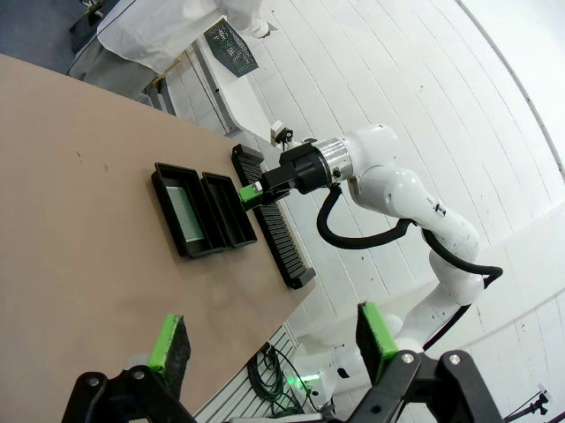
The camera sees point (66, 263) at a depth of 33 centimeters.
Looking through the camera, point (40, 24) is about 147 centimeters away.
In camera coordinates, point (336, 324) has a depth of 208 centimeters.
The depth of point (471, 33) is 177 centimeters.
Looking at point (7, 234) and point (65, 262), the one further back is point (65, 262).
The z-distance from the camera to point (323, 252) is 212 centimeters.
